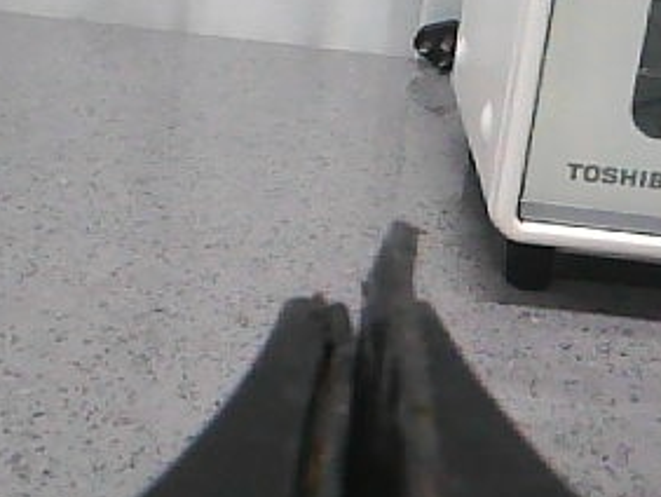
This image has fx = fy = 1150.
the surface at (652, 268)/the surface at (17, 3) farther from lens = the surface at (17, 3)
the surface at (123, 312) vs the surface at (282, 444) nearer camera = the surface at (282, 444)
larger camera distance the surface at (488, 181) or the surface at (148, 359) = the surface at (488, 181)
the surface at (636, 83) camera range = 390mm
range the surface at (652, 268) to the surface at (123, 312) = 203mm
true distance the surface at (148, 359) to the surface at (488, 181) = 143mm
